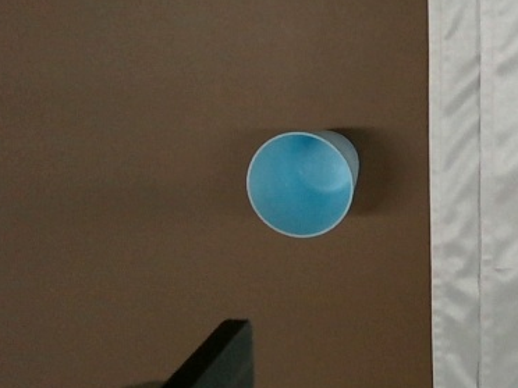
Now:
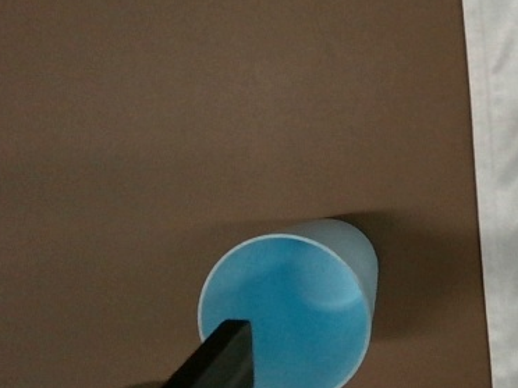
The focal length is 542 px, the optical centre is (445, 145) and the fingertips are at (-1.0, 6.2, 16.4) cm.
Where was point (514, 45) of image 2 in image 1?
[461, 20]
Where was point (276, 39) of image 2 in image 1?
[297, 3]
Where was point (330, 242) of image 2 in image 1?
[330, 140]
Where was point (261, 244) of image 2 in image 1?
[285, 138]
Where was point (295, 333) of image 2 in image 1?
[302, 201]
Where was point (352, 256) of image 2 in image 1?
[344, 151]
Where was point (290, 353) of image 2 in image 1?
[299, 212]
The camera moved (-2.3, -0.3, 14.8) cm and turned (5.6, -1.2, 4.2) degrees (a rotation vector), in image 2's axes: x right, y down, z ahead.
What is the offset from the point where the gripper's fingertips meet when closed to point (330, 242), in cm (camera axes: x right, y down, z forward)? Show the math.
In image 1: (330, 140)
Lens distortion: small
Without the rotation = (330, 140) rotated by (-5.6, 1.2, -4.2) degrees = (343, 201)
Shift in y = 201 - 242 = -41 px
Pixels from centre = 201 - 145 = 56 px
Depth = (focal length × move down - pixels from centre × move ahead) / shift = (542 × (-0.3) - 56 × 14.8) / (-41) = (-162.6 - 828.8) / (-41) = -991.4 / (-41) = 24.2 cm
Right of the camera = (x - centre x) × depth / focal length = (330 - 445) × 24.2 / 542 = -5.1 cm
Down from the camera = (y - centre y) × depth / focal length = (242 - 145) × 24.2 / 542 = 4.3 cm
Offset = (right, down, depth) - fingertips = (-5.1, 4.3, 24.2) - (-1.0, 6.2, 16.4) = (-4.1, -1.9, 7.8) cm
Between the fingers? no
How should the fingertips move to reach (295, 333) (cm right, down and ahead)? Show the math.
In image 1: (302, 201)
Lens distortion: small
Without the rotation = (302, 201) rotated by (-5.6, 1.2, -4.2) degrees = (318, 265)
Shift in y = 265 - 333 = -68 px
Pixels from centre = 265 - 145 = 120 px
Depth = (focal length × move down - pixels from centre × move ahead) / shift = (542 × (-0.3) - 120 × 14.8) / (-68) = (-162.6 - 1776) / (-68) = -1938.6 / (-68) = 28.5 cm
Right of the camera = (x - centre x) × depth / focal length = (295 - 445) × 28.5 / 542 = -7.9 cm
Down from the camera = (y - centre y) × depth / focal length = (333 - 145) × 28.5 / 542 = 9.9 cm
Offset = (right, down, depth) - fingertips = (-7.9, 9.9, 28.5) - (-1.0, 6.2, 16.4) = (-6.9, 3.7, 12.1) cm
Between the fingers? no
